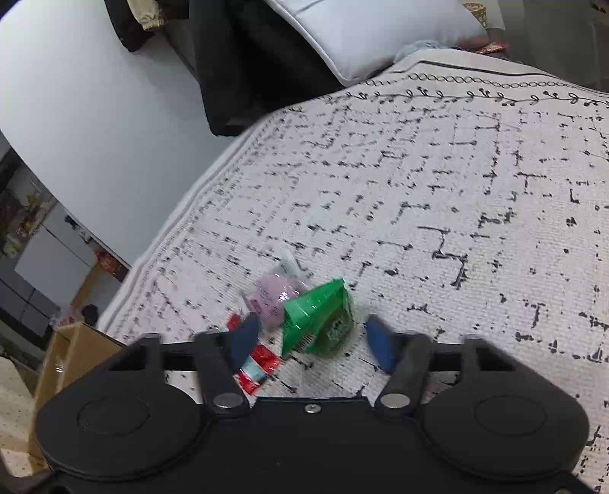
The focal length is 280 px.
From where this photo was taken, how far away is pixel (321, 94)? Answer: 0.407 meters.
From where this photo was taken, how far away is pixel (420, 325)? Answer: 0.144 meters.
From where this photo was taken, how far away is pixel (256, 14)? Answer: 0.350 meters.
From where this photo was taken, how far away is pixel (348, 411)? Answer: 0.054 meters.
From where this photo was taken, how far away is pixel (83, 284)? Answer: 1.831 meters.
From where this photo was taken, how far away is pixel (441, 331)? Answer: 0.135 meters.
